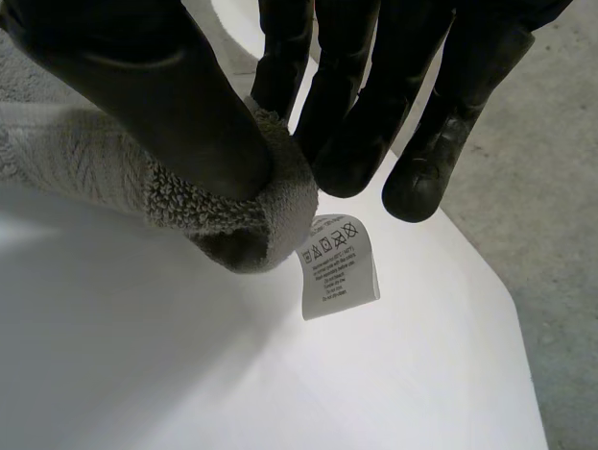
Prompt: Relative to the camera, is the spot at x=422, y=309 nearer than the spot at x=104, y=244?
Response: nope

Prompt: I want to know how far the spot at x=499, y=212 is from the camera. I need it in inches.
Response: about 25.0 inches

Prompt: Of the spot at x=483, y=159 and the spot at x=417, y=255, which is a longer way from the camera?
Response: the spot at x=483, y=159

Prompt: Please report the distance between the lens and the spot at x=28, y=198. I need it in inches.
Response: about 5.8 inches

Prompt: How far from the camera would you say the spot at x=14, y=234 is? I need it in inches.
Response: about 5.3 inches

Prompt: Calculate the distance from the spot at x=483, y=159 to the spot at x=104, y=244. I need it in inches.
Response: about 24.1 inches

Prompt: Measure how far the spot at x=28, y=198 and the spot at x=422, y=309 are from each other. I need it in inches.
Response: about 12.1 inches

